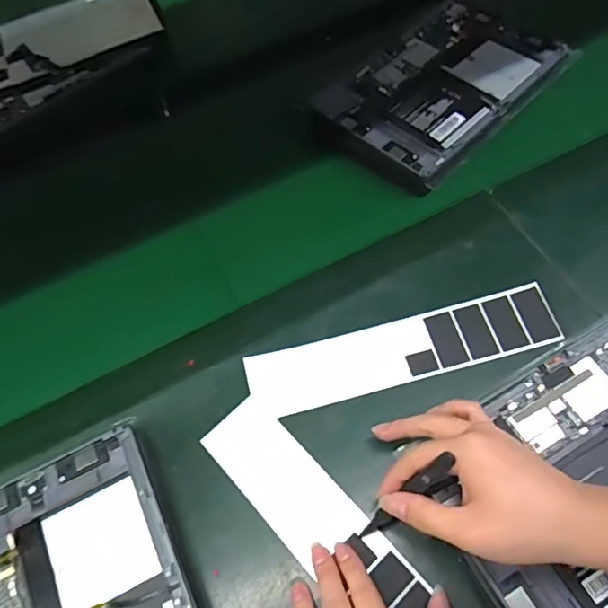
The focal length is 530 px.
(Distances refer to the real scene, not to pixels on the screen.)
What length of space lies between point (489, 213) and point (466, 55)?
213 millimetres

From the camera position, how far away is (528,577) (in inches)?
13.50

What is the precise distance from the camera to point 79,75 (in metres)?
0.664

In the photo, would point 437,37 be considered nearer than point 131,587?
No

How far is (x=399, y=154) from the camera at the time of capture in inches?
21.14

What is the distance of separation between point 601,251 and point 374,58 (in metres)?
0.329

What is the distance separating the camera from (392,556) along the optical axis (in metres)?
0.380

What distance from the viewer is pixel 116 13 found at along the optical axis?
70.6 cm

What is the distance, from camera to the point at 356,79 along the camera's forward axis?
595 millimetres

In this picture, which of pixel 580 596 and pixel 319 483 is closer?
pixel 580 596

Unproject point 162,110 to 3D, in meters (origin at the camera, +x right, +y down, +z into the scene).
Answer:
(-0.172, -0.235, 0.646)

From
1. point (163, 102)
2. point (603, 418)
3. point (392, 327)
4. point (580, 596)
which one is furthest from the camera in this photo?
point (163, 102)

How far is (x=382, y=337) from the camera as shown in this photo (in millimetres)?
462

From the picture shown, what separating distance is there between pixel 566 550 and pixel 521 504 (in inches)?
1.34

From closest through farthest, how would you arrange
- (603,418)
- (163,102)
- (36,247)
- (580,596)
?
(580,596), (603,418), (36,247), (163,102)

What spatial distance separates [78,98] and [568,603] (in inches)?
27.63

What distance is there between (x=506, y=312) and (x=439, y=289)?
0.061 m

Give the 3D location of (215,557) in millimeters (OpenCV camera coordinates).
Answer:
(-66, 190, 392)

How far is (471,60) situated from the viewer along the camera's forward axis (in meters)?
0.589

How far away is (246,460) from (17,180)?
426 mm

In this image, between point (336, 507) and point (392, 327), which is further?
point (392, 327)

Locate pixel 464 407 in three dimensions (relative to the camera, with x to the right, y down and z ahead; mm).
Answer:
(117, 75, 380)

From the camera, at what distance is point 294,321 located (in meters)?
0.465
